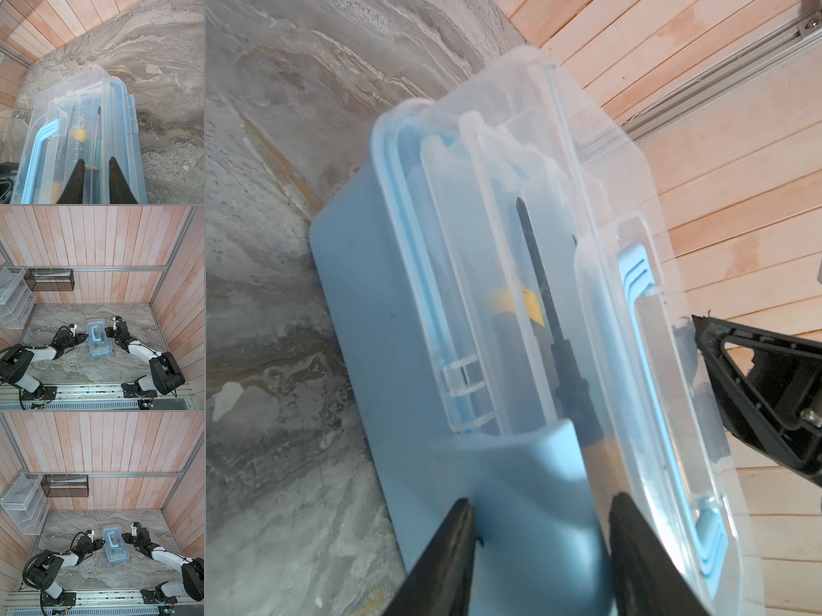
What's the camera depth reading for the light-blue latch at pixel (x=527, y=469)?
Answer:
Approx. 8.7 centimetres
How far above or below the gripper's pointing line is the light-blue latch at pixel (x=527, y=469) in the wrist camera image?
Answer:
Up: 1.7 centimetres
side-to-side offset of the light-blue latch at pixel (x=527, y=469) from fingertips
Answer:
Left: 0.3 centimetres
